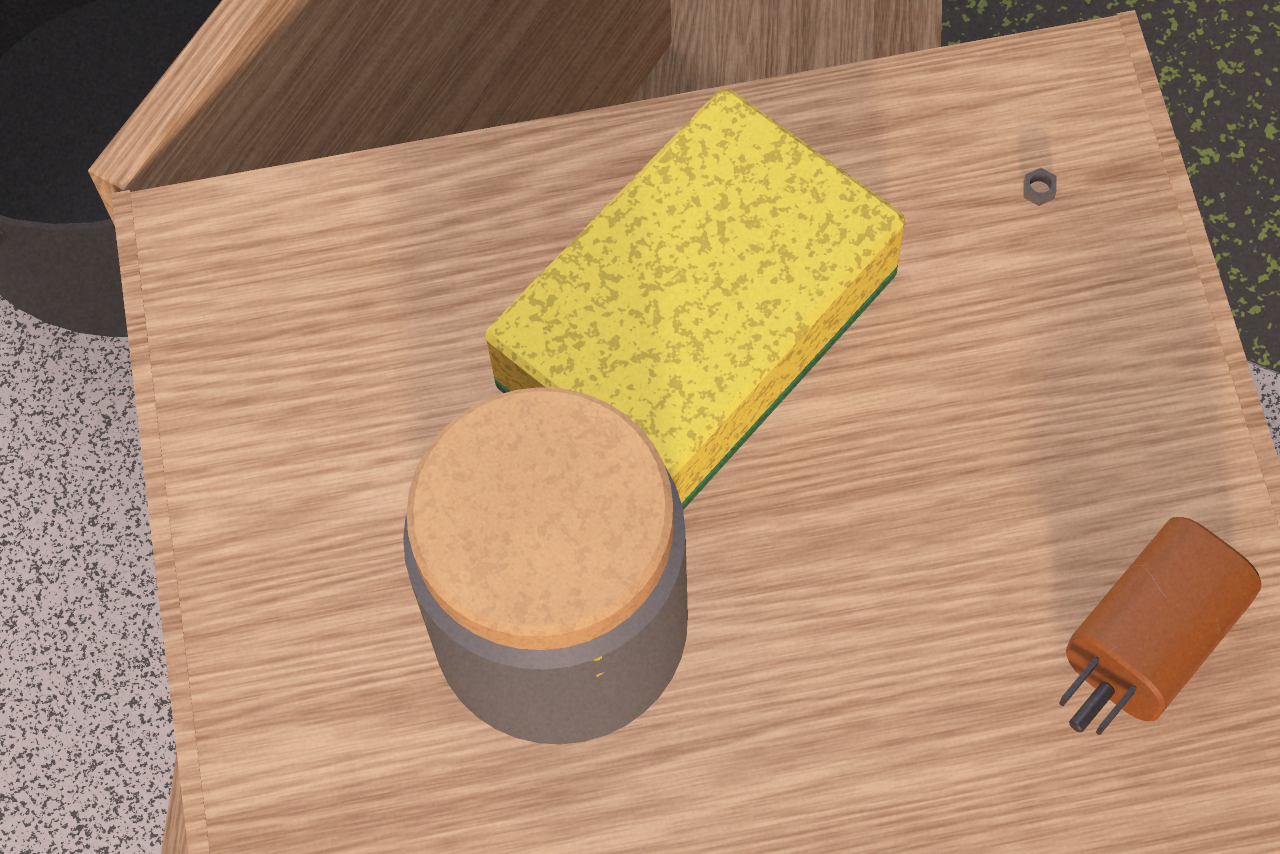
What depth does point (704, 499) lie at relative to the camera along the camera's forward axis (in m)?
0.717

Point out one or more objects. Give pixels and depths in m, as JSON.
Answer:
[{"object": "plug", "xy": [1159, 623], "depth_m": 0.664}, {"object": "sponge", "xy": [705, 287], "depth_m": 0.704}]

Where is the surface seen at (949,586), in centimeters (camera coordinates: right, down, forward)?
(9.0, 4.7, 70.4)

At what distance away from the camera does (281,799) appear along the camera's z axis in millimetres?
685

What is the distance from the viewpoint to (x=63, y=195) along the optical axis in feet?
3.849

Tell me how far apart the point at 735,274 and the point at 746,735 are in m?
0.134

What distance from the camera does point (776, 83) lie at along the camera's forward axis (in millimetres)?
772

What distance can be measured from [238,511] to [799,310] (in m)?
0.177

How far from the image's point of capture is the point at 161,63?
1201 mm

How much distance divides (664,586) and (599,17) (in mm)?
515

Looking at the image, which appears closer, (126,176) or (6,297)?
(126,176)

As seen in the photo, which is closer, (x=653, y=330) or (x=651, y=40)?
(x=653, y=330)

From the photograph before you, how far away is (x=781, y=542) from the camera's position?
2.332 feet

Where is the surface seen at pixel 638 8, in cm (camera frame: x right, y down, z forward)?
(-0.1, -19.6, 112.8)

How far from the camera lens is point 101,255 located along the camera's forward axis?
1064mm

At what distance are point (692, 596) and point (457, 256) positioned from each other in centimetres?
13.4

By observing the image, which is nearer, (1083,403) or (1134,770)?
(1134,770)

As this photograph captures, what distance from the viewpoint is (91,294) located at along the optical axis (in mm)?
1102
